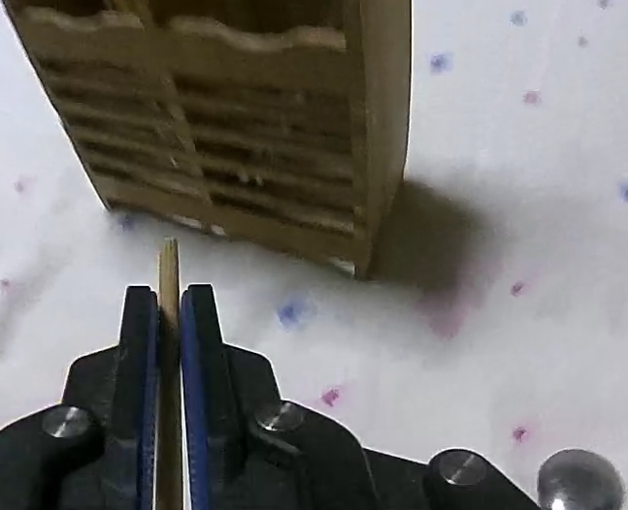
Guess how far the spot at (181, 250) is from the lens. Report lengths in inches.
~11 in.
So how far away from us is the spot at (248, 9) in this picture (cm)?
~22 cm.
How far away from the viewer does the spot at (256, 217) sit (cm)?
~25 cm.
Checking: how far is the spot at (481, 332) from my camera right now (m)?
~0.23 m.
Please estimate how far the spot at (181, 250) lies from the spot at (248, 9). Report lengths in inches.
~4 in.
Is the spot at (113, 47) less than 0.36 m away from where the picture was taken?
Yes.
